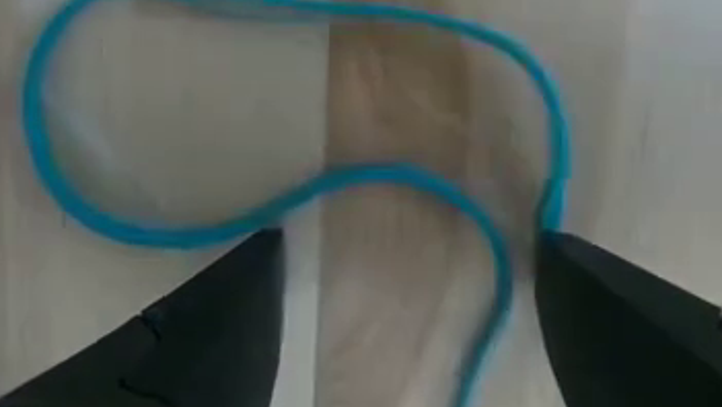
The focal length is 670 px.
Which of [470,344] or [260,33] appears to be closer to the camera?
[260,33]

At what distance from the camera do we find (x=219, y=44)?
96 millimetres

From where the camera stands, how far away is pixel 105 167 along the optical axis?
0.102m

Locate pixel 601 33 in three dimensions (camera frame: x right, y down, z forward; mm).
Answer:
(35, -25, 97)

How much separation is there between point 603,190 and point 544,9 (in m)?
0.030

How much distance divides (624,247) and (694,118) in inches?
0.91

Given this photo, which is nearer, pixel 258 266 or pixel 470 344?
pixel 258 266

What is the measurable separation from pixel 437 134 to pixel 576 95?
22mm

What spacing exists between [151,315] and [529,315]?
2.53 inches

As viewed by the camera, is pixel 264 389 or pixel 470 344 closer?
pixel 264 389

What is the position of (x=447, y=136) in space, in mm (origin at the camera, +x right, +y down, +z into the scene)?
(13, -10, 102)

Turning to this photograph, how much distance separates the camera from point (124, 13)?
0.307 ft

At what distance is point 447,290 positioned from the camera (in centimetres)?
11.1

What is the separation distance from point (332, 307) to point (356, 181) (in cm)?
2.2

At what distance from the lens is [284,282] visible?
10.6 centimetres

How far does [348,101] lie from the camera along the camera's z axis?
0.326ft

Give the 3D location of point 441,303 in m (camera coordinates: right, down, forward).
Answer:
(0.013, 0.016, 0.112)

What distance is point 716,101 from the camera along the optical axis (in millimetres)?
101

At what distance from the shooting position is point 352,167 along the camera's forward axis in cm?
10.3

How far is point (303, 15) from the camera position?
94mm

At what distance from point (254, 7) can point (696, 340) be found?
6.9cm
